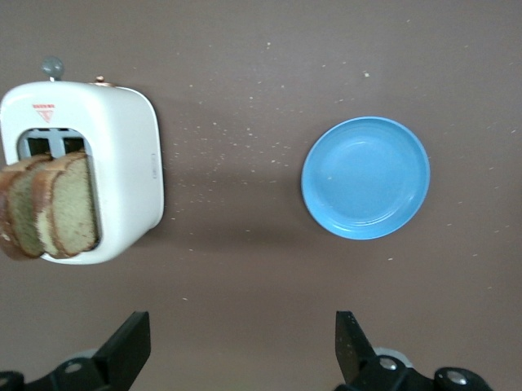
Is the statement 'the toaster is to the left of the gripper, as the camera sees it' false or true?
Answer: True.
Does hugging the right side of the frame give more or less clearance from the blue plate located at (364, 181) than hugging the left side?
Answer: Less.
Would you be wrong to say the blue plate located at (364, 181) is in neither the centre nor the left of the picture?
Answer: No.
